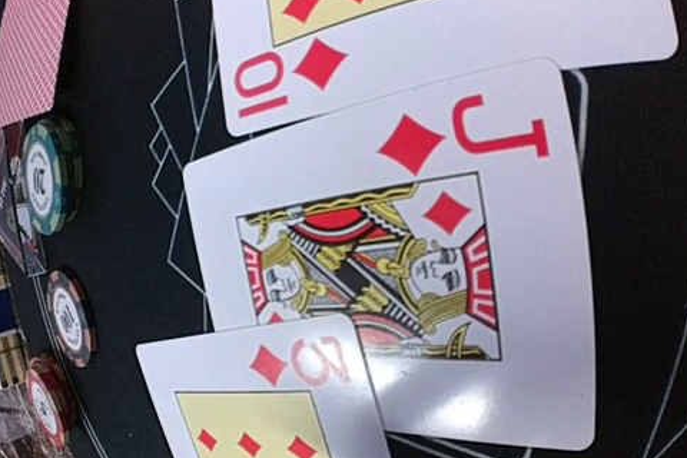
Question: width of the card deck located at (418,212)?
[A] 6.2 cm
[B] 12.6 cm
[C] 3.1 cm
[D] 1.5 cm
Answer: A

Question: Estimate depth: the card deck located at (418,212).
[A] 2.1 cm
[B] 3.3 cm
[C] 5.2 cm
[D] 8.1 cm
Answer: D

